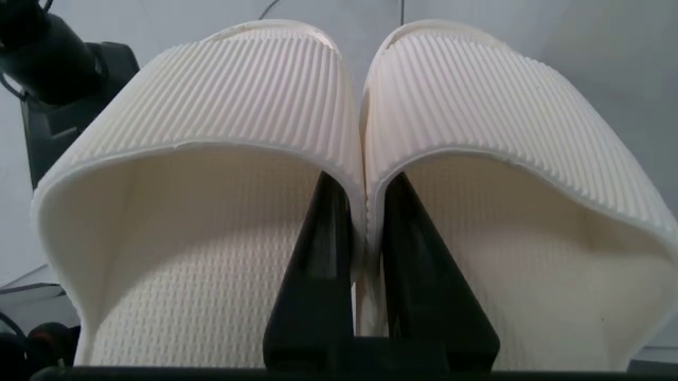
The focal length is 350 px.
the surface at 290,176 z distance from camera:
13.9 cm
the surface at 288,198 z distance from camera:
13.8 cm
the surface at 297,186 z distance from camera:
14.1 cm
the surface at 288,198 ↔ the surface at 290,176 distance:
0.9 cm
